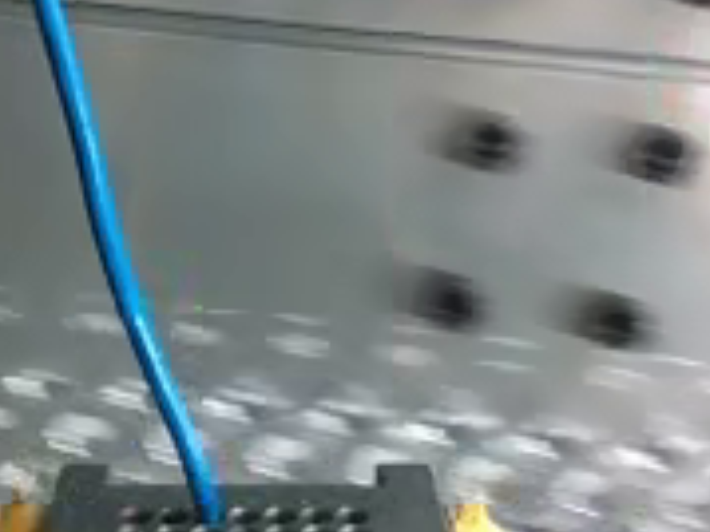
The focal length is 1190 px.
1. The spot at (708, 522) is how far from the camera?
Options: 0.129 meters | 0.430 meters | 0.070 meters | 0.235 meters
0.235 meters
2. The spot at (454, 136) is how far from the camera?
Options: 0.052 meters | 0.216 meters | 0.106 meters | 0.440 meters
0.216 meters
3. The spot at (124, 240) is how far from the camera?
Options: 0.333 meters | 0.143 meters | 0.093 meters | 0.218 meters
0.218 meters
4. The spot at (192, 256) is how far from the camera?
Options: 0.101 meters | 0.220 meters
0.220 meters
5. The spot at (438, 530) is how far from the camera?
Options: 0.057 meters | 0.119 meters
0.119 meters
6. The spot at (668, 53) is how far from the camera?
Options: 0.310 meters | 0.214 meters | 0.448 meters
0.214 meters
